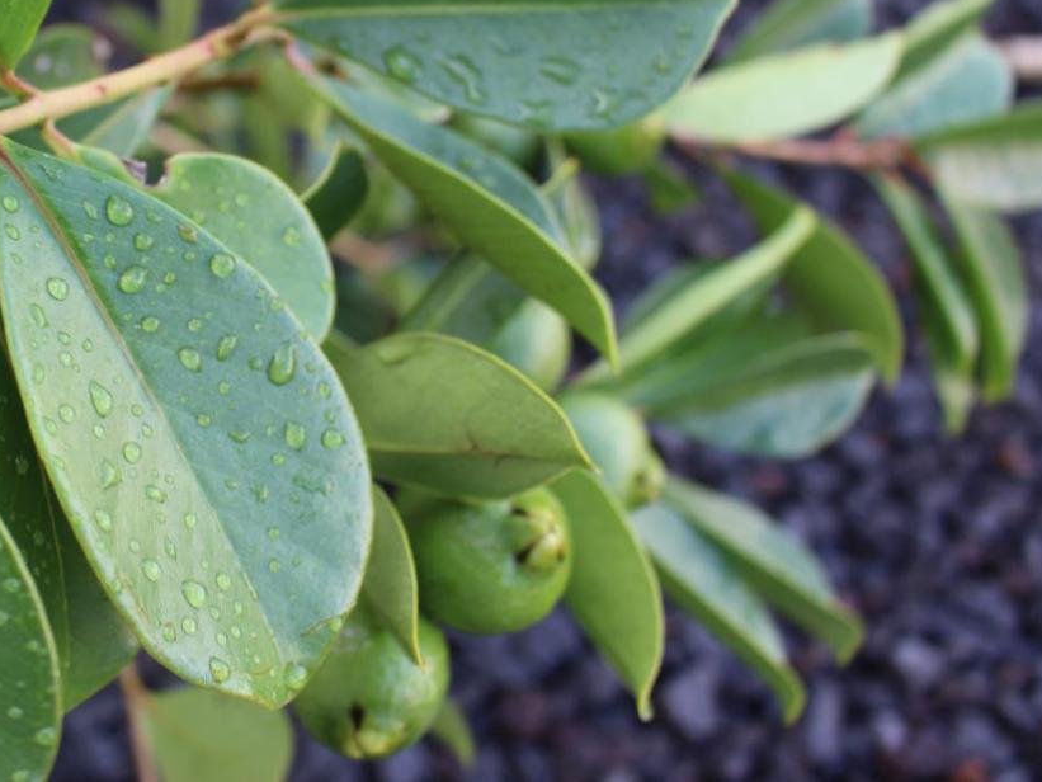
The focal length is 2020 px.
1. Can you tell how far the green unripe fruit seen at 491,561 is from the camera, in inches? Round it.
11 in
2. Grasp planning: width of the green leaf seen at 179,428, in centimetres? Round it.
3 cm
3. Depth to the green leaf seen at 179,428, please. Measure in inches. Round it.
9 in
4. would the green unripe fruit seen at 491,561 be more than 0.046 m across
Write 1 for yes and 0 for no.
0
